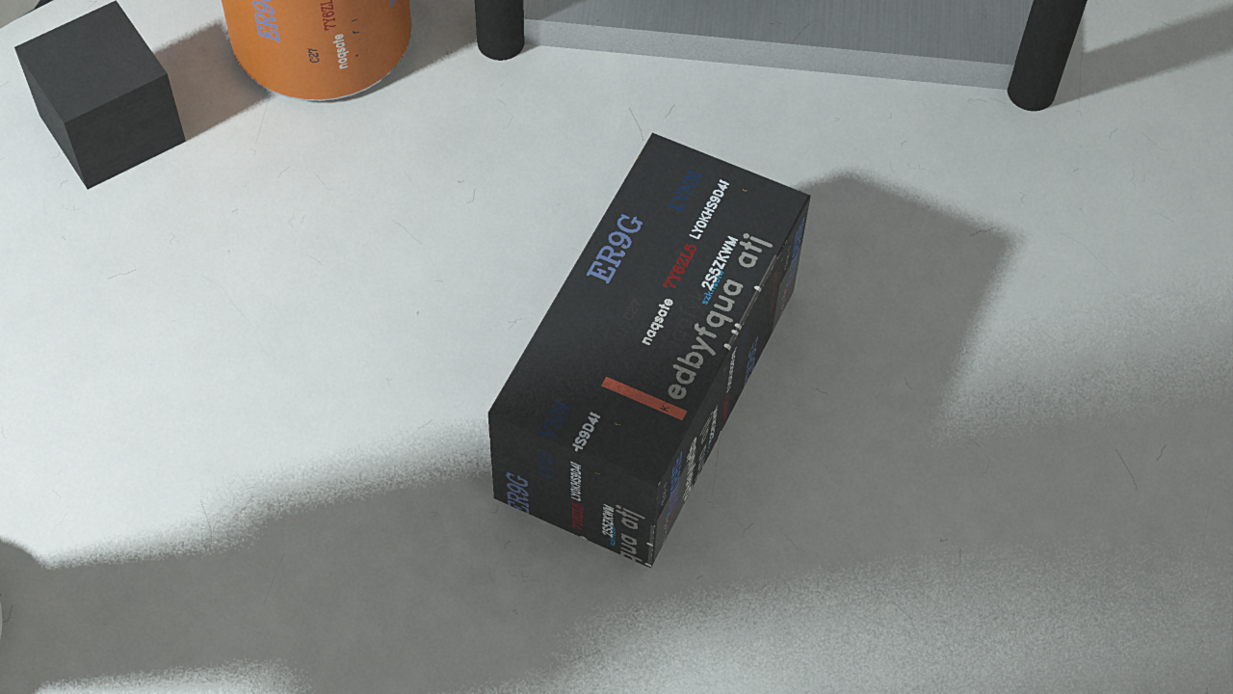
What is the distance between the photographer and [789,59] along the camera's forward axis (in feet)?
2.694

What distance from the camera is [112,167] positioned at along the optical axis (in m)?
0.787

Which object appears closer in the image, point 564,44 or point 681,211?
point 681,211

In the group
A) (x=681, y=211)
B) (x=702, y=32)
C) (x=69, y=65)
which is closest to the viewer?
(x=681, y=211)

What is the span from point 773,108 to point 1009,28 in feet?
0.334

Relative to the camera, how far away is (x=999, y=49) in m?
0.814

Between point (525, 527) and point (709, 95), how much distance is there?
0.679 ft

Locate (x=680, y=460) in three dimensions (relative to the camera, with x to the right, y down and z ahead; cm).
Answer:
(2.2, 3.8, 67.7)

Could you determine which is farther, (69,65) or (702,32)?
(702,32)

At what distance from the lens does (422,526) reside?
71.7cm

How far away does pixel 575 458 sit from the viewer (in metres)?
0.666

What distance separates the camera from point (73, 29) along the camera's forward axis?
77.5 centimetres

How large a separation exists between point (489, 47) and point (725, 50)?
3.79 inches

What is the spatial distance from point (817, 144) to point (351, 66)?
18.8 centimetres

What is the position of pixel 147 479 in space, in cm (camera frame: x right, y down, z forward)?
(-16.9, 4.8, 72.5)

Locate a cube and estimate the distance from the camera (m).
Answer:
[101, 93], 0.759 m

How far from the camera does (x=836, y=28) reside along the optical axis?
818 millimetres

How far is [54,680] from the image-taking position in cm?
68.5
